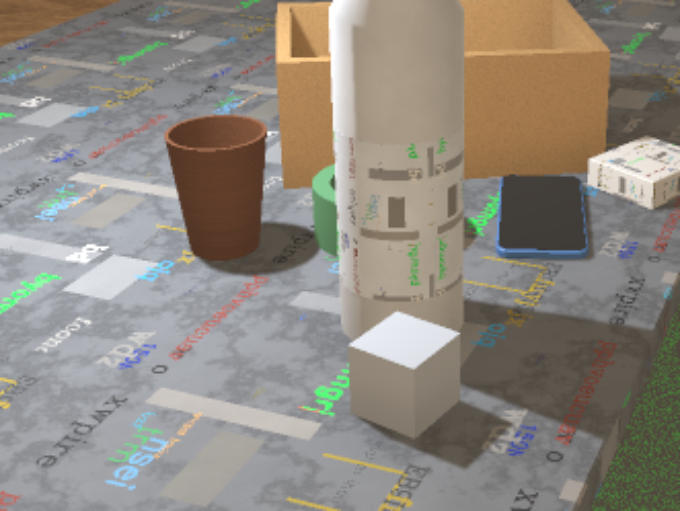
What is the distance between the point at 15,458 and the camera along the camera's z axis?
0.745m

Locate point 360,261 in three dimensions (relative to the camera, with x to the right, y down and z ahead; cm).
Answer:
(1.4, 0.4, 80.3)

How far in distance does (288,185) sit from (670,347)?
1289mm

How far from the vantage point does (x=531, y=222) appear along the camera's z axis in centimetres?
97.9

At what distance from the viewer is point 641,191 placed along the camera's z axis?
101.1 centimetres

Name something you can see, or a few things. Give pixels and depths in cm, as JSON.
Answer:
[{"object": "box", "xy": [648, 171], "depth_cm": 101.8}, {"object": "cube", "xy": [405, 374], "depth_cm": 71.8}, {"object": "phone", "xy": [541, 218], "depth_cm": 98.5}, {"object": "cup", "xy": [218, 183], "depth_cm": 92.2}]

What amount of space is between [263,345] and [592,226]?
0.313m

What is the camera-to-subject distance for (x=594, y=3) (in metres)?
1.636

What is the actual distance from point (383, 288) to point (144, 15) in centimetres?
93.6

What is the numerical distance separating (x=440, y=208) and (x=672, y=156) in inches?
14.14

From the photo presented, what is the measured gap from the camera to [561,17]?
116.8 cm

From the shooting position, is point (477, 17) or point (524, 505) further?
point (477, 17)

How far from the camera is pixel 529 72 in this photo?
104.1 cm

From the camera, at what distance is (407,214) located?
77.6 centimetres

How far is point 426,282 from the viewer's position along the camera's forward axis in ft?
2.630

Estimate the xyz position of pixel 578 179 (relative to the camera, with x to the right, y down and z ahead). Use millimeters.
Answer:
(216, -68, 1055)
